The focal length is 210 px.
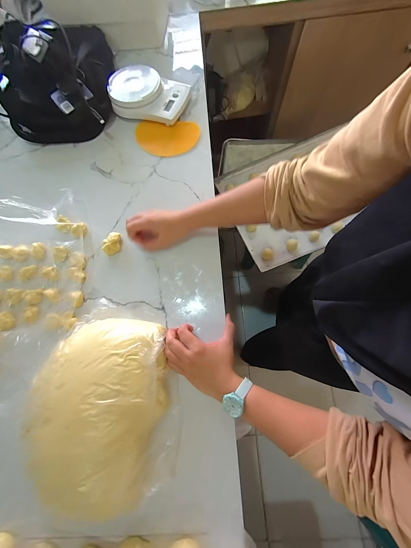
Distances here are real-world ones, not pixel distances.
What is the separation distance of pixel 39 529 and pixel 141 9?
1.058m

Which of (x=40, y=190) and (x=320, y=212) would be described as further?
(x=40, y=190)

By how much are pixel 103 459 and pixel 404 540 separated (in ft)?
1.122

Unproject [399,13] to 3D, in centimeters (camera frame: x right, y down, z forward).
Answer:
(62.0, -83.4, 68.3)

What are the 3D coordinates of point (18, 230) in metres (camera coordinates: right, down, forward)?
(-0.377, -0.088, 0.431)

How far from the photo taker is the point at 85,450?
29.4 centimetres

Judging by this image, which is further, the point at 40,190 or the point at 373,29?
the point at 373,29

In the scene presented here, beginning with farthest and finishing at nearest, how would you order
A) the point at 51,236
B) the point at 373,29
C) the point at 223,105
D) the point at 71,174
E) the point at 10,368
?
the point at 223,105
the point at 373,29
the point at 71,174
the point at 51,236
the point at 10,368

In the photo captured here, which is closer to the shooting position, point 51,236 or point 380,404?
point 380,404

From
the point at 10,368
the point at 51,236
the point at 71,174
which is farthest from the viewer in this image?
the point at 71,174

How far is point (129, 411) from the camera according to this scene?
30.9 centimetres

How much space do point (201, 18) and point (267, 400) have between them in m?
1.020

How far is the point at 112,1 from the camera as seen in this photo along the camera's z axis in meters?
0.513

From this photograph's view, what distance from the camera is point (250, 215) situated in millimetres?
375

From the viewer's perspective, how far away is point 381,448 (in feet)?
0.807

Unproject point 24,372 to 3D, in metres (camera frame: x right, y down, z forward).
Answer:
(-0.293, 0.159, 0.346)

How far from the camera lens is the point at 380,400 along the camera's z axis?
8.31 inches

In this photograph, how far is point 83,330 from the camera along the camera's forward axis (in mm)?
363

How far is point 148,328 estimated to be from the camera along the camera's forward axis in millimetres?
366

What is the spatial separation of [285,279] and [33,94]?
1213 mm

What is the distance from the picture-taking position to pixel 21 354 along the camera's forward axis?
0.357 m

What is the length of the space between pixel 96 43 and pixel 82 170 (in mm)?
334

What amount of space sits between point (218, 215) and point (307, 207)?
14.7cm
